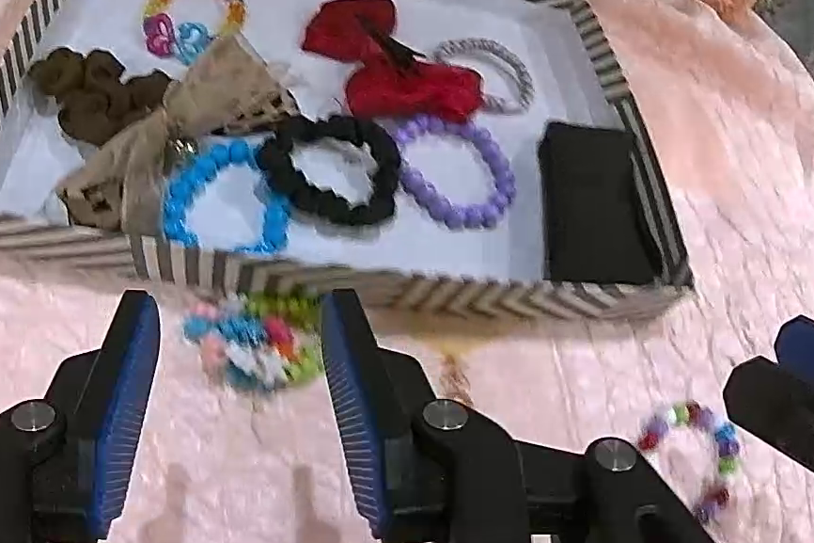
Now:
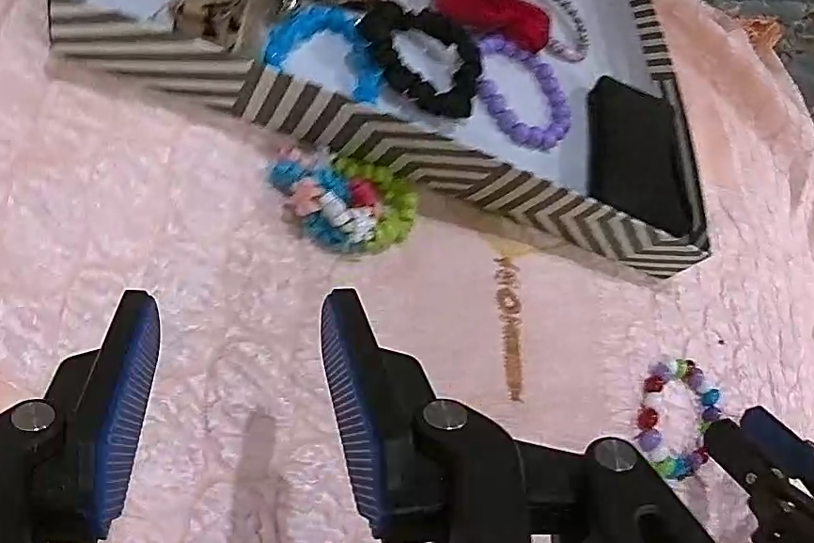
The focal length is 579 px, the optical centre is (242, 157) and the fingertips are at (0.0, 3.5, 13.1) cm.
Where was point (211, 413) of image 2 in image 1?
out of view
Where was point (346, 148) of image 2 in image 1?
[253, 290]
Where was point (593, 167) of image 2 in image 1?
[548, 229]
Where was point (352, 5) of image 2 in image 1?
[256, 128]
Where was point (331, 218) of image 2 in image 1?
[241, 367]
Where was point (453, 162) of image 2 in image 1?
[367, 283]
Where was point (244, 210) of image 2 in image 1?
[161, 369]
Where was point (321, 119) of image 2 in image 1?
[216, 273]
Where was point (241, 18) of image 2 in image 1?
[119, 194]
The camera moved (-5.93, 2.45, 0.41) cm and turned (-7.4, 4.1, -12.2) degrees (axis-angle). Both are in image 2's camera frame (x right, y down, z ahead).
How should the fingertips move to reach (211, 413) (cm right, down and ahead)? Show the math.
Same point in image 1: out of view, so can't triangulate
Depth by eye ~ 16.8 cm
Right of the camera ~ -1.0 cm
Down from the camera ~ 8.0 cm
From the fingertips = (right, down, depth) - fingertips = (-1.0, 8.0, 16.8) - (0.0, 3.5, 13.1) = (-1.0, 4.5, 3.7) cm
Would the fingertips close on that exact spot? no
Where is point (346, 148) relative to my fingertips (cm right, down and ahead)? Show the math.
Same point in image 1: (253, 290)
Lens distortion: small
With the camera's turn undone = (253, 290) rotated by (7.4, -4.1, 12.2) degrees = (192, 209)
Shift in x = 192 - 346 = -154 px
Pixels from centre = 192 - 242 = -50 px
Depth = (focal length * move right - pixels from centre * move ahead) / shift = (579 * (-5.93) - (-50) * 0.41) / (-154) = (-3433.47 - (-20.5)) / (-154) = -3412.97 / (-154) = 22.2 cm
Right of the camera = (x - centre x) * depth / focal length = (346 - 242) * 22.2 / 579 = 4.0 cm
Down from the camera = (y - centre y) * depth / focal length = (148 - 157) * 22.2 / 579 = -0.3 cm
From the fingertips = (right, down, depth) - fingertips = (4.0, -0.3, 22.2) - (0.0, 3.5, 13.1) = (4.0, -3.8, 9.1) cm
Would the fingertips close on that exact spot? no
